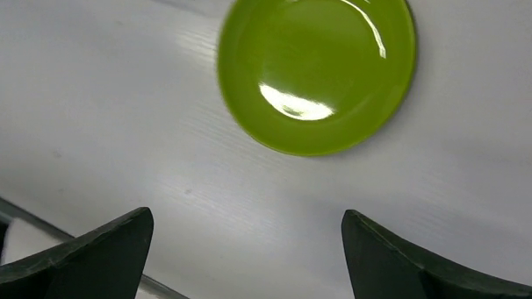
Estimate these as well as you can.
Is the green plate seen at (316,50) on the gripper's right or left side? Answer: right
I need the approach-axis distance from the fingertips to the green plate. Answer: 17.5 cm
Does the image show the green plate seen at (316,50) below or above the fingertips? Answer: above
